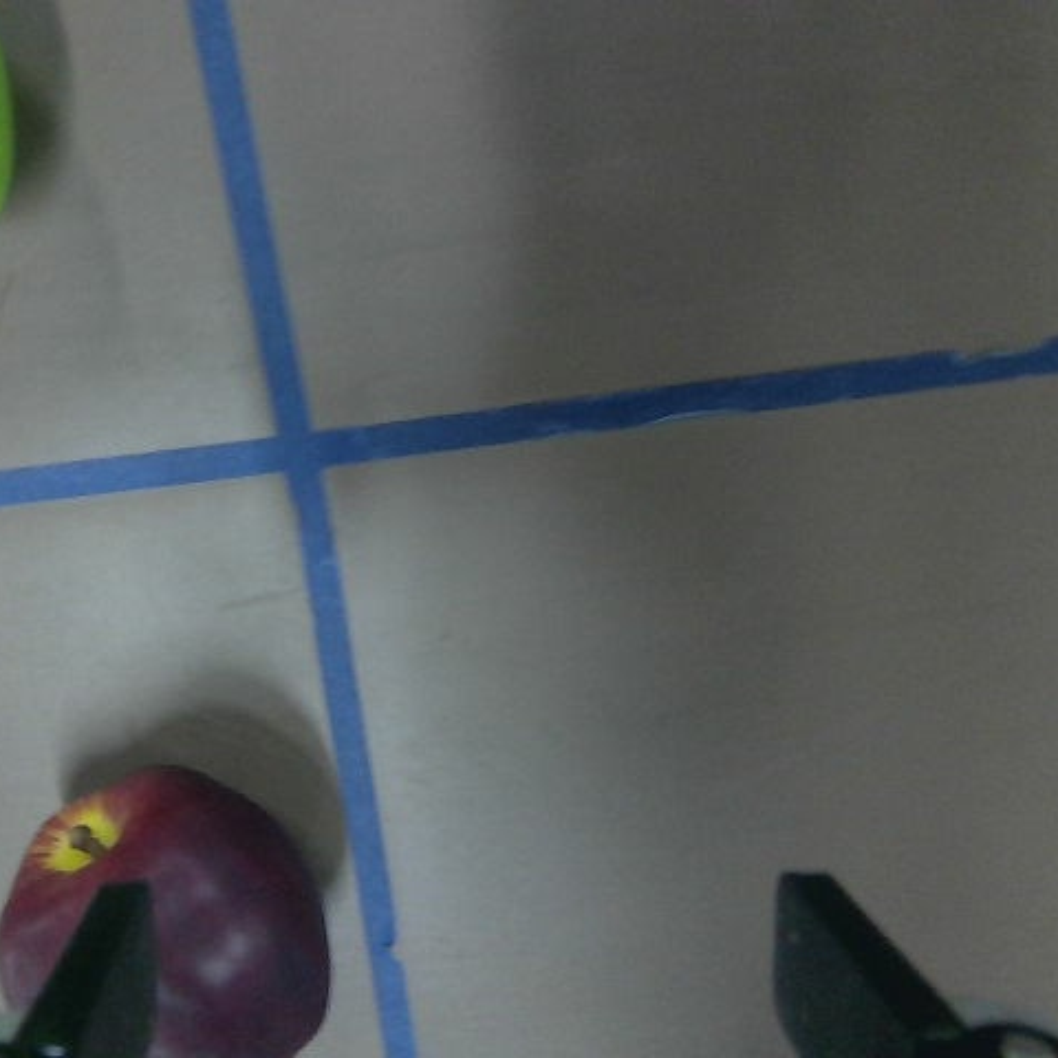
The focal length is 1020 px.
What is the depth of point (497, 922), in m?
0.308
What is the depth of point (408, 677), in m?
0.289
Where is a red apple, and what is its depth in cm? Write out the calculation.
Position in the image: (236, 913)
Edge pixels: (23, 860), (330, 972)
Apparent span = sqrt((330 - 23)^2 + (972 - 860)^2) = 327 px
True span ≈ 8.5 cm
Depth = focal length * true span / apparent span = 1020 * 8.5 / 327 = 26.5 cm
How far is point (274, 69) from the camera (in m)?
0.250
